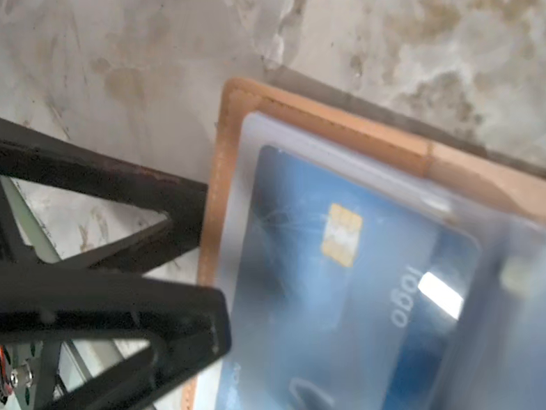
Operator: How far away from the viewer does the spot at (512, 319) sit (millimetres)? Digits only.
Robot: 80
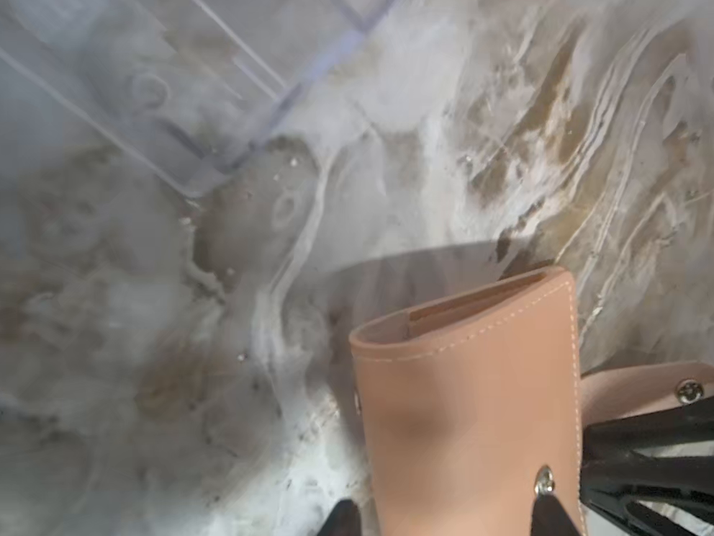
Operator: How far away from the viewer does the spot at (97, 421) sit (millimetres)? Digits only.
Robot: 116
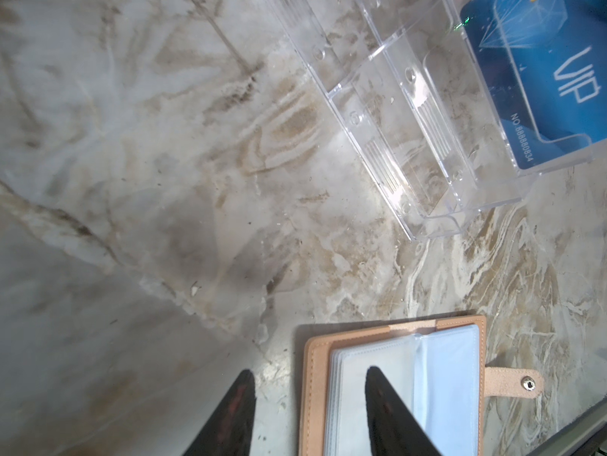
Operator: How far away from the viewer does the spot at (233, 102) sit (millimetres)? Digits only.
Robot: 118
